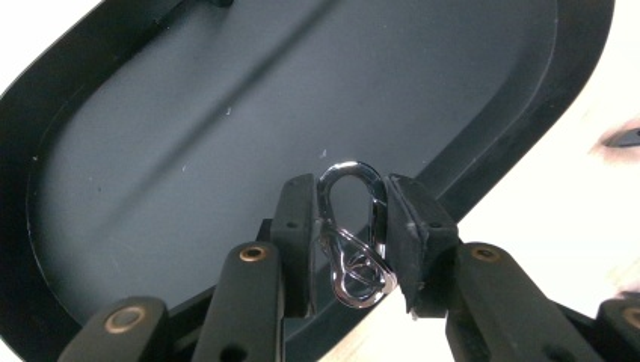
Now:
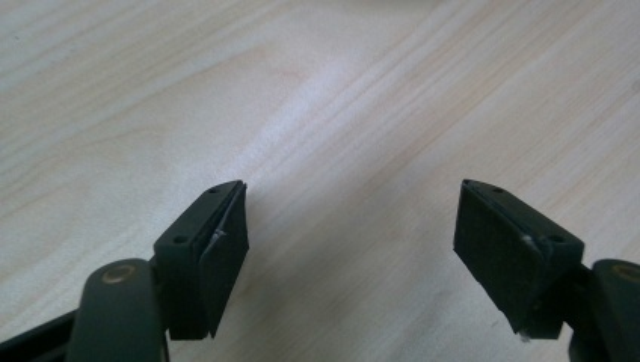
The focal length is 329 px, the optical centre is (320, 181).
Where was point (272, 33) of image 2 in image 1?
out of view
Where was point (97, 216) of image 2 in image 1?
out of view
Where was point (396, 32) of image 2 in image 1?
out of view
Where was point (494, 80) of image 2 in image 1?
out of view
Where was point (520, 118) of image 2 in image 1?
out of view
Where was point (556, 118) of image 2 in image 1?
out of view
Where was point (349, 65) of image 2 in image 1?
out of view
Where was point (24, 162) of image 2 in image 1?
out of view
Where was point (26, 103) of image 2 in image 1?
out of view
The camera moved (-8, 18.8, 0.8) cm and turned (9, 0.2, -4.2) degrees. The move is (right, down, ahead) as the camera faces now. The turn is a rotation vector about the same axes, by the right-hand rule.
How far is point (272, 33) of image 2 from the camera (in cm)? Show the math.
Same point in image 1: out of view, so can't triangulate
Estimated depth: about 12.2 cm
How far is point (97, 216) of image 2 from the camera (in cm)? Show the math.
Same point in image 1: out of view, so can't triangulate
Estimated depth: about 10.6 cm
